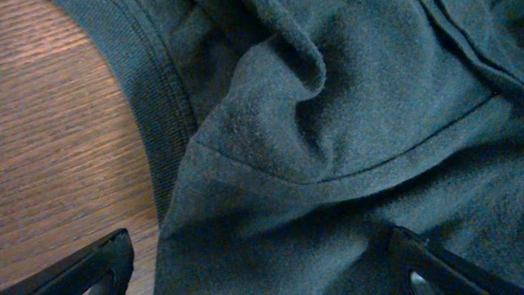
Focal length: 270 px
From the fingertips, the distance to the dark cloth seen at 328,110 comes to 0.057 m.
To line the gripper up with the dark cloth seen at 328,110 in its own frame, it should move 0.027 m to the right and 0.039 m up.
